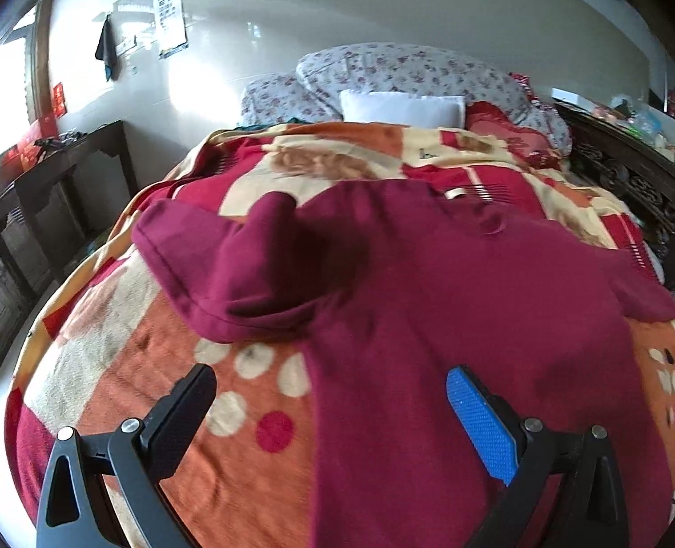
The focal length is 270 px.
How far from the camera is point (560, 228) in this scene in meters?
0.27

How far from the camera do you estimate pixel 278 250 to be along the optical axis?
0.21 m

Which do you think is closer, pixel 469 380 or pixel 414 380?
pixel 469 380

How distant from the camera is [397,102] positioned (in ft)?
2.35

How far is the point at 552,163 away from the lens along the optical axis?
0.63 meters

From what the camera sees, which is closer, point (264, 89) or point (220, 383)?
point (220, 383)

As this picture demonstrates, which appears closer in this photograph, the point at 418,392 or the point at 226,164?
the point at 418,392

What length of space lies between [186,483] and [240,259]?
0.590 ft

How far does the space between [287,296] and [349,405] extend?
0.317 ft

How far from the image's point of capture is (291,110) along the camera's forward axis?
2.670ft

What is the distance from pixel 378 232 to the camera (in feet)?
0.90

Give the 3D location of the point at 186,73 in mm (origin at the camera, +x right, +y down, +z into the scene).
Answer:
(-757, -1042, 954)

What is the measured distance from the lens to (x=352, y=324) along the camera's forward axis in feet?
0.70

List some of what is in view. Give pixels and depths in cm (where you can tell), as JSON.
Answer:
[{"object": "maroon shirt", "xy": [445, 307], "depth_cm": 22.2}, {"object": "white pillow", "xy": [400, 109], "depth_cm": 70.9}, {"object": "dark wooden table", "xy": [45, 187]}]

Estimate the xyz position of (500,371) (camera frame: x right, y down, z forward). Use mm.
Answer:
(125, 73, 173)

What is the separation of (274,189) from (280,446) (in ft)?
0.95

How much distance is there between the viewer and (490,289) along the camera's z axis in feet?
0.74

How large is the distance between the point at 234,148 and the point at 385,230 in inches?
15.88
